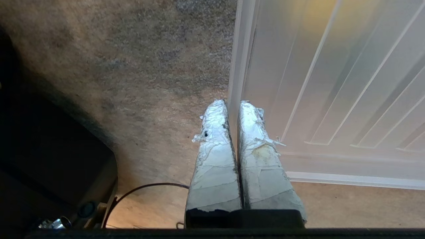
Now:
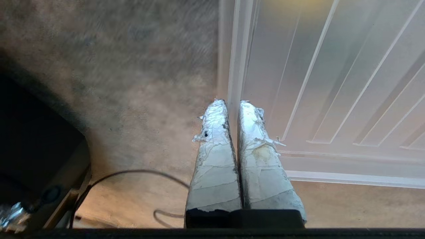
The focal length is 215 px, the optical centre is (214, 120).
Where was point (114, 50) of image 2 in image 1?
[142, 71]
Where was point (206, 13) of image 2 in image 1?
[229, 34]
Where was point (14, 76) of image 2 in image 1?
[51, 98]
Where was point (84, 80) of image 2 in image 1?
[113, 99]
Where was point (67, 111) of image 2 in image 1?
[96, 128]
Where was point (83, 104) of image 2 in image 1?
[111, 121]
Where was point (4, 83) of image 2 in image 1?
[44, 105]
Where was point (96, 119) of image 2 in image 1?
[123, 135]
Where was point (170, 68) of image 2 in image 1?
[195, 85]
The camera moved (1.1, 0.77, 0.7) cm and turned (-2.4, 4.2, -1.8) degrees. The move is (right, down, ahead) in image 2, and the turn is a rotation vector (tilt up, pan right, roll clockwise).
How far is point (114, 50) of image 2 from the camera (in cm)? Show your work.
Match in image 1: (142, 71)
Lens distortion: small
Corrected for the turn = (142, 71) rotated by (2.4, -4.2, 1.8) degrees = (125, 57)
Disparity in x = 125 - 114 = 11 px
Pixels from centre = 125 - 214 = -89 px
Depth = (focal length · move right - pixels from centre · move ahead) / disparity = (215 · 1.1 - (-89) · 0.7) / 11 = (236.5 - (-62.3)) / 11 = 298.8 / 11 = 27.2 cm
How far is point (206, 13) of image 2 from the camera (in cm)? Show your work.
Match in image 1: (229, 34)
Lens distortion: small
Corrected for the turn = (229, 34) rotated by (2.4, -4.2, 1.8) degrees = (216, 24)
Disparity in y = 24 - 13 = 11 px
Pixels from centre = 24 - 120 = -96 px
Depth = (focal length · move down - pixels from centre · move ahead) / disparity = (215 · 0.77 - (-96) · 0.7) / 11 = (165.55 - (-67.2)) / 11 = 232.75 / 11 = 21.2 cm
